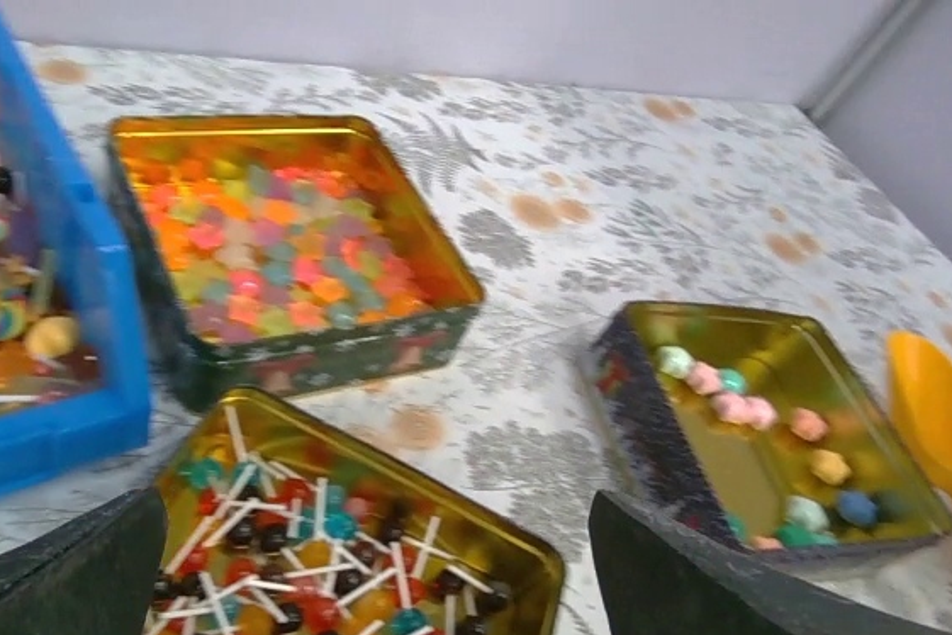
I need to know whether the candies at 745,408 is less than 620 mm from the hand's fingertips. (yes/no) yes
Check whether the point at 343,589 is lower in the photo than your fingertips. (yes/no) yes
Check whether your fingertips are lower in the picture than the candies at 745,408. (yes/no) yes
